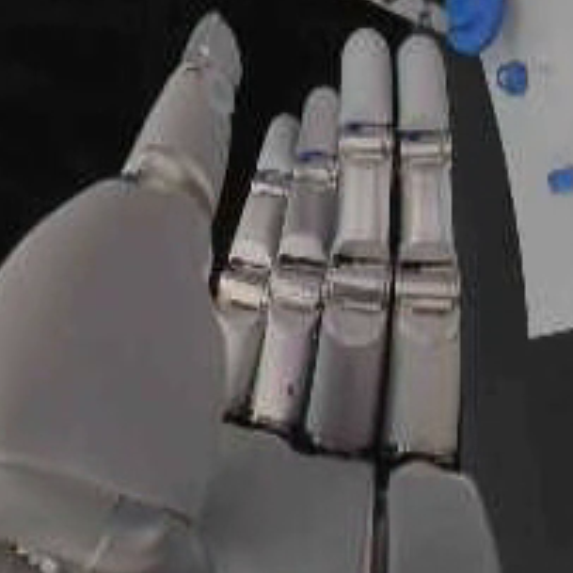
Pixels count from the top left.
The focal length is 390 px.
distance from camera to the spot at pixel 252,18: 64.4 centimetres.
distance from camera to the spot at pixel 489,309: 36.2 centimetres.
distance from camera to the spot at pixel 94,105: 58.3 centimetres.
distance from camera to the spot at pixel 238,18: 64.0 centimetres.
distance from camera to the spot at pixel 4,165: 54.7 centimetres.
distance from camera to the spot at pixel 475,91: 35.0 centimetres.
